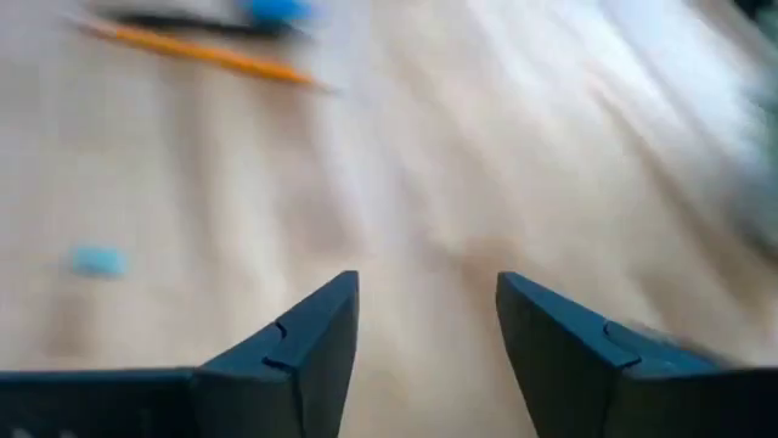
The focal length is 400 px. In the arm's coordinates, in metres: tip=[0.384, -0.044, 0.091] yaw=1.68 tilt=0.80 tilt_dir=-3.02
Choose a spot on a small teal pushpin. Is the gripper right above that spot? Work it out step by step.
Small teal pushpin: pixel (99, 262)
Where the gripper would land: (419, 339)
Gap right in the image ≈ -0.175 m
Gap up in the image ≈ 0.039 m
Image right, in the arm's axes = (cos(yaw), sin(yaw)) = (cos(1.68), sin(1.68)) = (-0.109, 0.994)
Image up, in the arm's axes = (-sin(yaw), cos(yaw)) = (-0.994, -0.109)
Move = gap right · image right + gap up · image up = -0.175 · (-0.109, 0.994) + 0.039 · (-0.994, -0.109) = (-0.020, -0.178) m
Target = tip + move = (0.384, -0.044) + (-0.020, -0.178) = (0.364, -0.222) m
Length of the move = √((-0.020)² + (-0.178)²) = 0.179 m
Lined up (within 0.02 m)? 0.179 ≥ 0.02, so no
